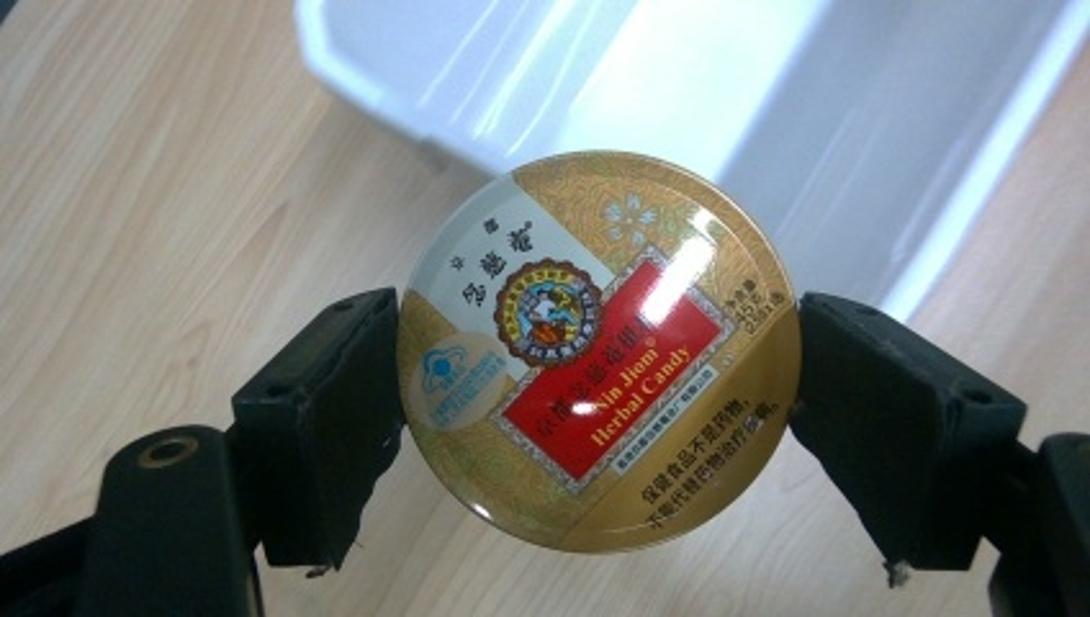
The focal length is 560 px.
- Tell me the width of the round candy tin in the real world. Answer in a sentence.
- That'd be about 2.6 inches.
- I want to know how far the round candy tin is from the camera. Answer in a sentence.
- It's roughly 3.4 inches from the lens.
